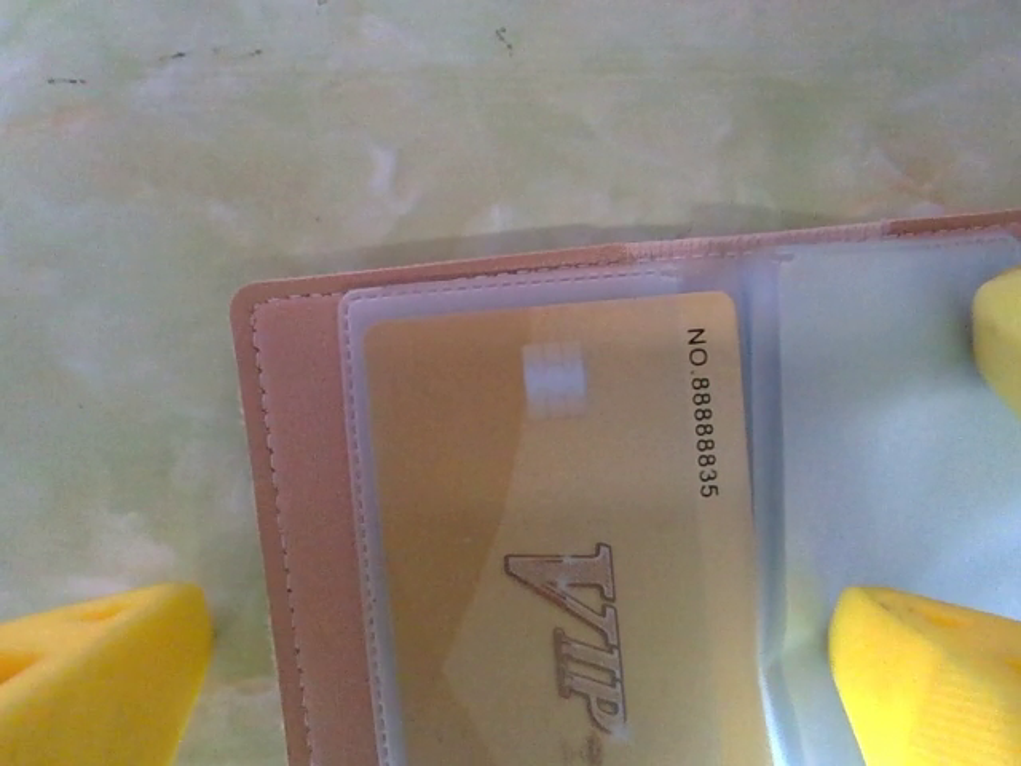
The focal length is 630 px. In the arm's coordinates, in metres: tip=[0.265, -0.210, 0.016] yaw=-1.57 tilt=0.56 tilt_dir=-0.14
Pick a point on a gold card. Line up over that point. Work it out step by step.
Gold card: at (543, 529)
Spot straight below the gripper: (517, 578)
Gap right in the picture ≈ 0.003 m
Gap up in the picture ≈ 0.008 m
Picture right, in the arm's axes = (cos(yaw), sin(yaw)) = (cos(-1.57), sin(-1.57)) = (0.001, -1.000)
Picture up, in the arm's axes = (-sin(yaw), cos(yaw)) = (1.000, 0.001)
Move = gap right × picture right + gap up × picture up = 0.003 × (0.001, -1.000) + 0.008 × (1.000, 0.001) = (0.008, -0.003) m
New position = tip + move = (0.265, -0.210) + (0.008, -0.003) = (0.273, -0.213) m
Length of the move = √(0.008² + (-0.003)²) = 0.009 m
Lined up before moving (within 0.02 m)? 0.009 < 0.02, so yes
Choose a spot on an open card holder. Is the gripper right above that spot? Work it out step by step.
Open card holder: at (295, 529)
Spot straight below the gripper: (517, 578)
Gap right in the picture ≈ -0.034 m
Gap up in the picture ≈ 0.007 m
Picture right, in the arm's axes = (cos(yaw), sin(yaw)) = (cos(-1.57), sin(-1.57)) = (0.001, -1.000)
Picture up, in the arm's axes = (-sin(yaw), cos(yaw)) = (1.000, 0.001)
Move = gap right × picture right + gap up × picture up = -0.034 × (0.001, -1.000) + 0.007 × (1.000, 0.001) = (0.007, 0.034) m
New position = tip + move = (0.265, -0.210) + (0.007, 0.034) = (0.272, -0.176) m
Length of the move = √(0.007² + 0.034²) = 0.035 m
Lined up (within 0.02 m)? 0.035 ≥ 0.02, so no
